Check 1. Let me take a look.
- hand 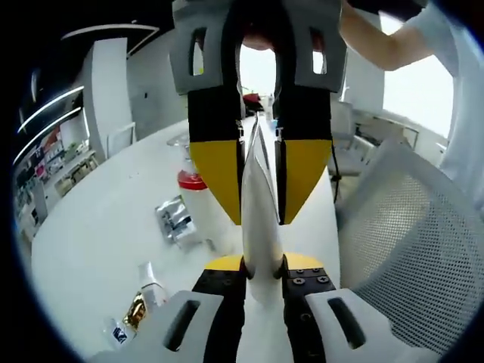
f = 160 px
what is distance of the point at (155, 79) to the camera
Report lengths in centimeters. ~186.9 cm
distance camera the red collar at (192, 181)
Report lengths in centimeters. ~13.9 cm
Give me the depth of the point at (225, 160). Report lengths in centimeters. ~6.4 cm
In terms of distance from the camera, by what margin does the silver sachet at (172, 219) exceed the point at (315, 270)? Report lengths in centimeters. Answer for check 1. ~18.8 cm
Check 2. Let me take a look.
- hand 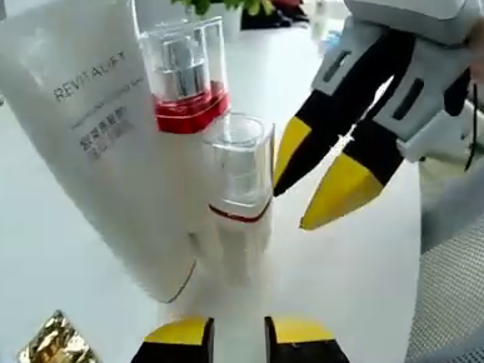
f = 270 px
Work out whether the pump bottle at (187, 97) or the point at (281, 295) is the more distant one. the point at (281, 295)
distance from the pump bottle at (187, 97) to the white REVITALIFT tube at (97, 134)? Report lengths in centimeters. ~4.9 cm
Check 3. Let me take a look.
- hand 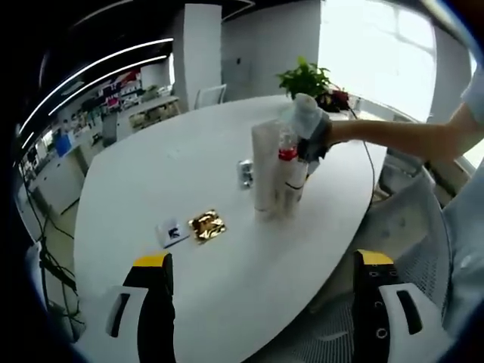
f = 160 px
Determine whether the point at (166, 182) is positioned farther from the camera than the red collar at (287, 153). yes
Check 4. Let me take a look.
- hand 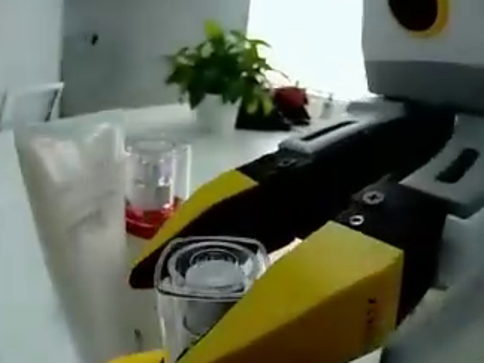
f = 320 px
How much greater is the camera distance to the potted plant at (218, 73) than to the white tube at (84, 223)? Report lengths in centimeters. ~79.3 cm
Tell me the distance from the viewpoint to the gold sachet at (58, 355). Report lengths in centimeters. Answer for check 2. ~13.0 cm
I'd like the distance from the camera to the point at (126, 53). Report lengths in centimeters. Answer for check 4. ~258.9 cm
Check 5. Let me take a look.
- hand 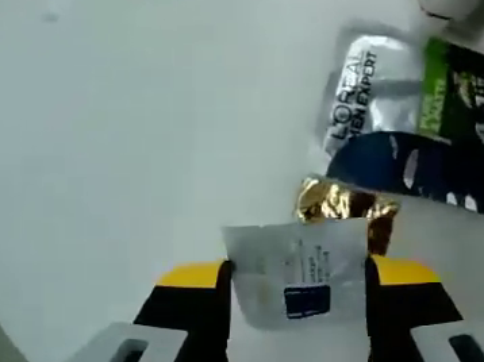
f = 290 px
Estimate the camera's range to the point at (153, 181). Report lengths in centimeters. ~20.1 cm
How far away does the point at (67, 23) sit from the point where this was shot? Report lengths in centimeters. ~25.4 cm
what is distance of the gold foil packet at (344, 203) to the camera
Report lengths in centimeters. ~16.6 cm
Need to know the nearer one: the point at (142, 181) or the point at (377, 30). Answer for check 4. the point at (377, 30)
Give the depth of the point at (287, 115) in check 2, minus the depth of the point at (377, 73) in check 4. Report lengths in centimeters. 23.8 cm
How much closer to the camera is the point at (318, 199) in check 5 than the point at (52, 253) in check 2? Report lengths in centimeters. 3.0 cm
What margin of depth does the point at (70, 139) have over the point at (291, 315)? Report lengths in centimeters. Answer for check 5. ~9.4 cm
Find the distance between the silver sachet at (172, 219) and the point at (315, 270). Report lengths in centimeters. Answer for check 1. ~26.8 cm
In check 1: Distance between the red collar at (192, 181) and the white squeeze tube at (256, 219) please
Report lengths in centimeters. ~9.2 cm
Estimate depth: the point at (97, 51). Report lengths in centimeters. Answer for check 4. ~266.5 cm
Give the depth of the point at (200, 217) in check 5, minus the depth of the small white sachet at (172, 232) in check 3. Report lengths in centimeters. -8.8 cm
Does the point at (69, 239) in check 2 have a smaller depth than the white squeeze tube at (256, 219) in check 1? no
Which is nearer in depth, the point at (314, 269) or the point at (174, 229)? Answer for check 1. the point at (314, 269)
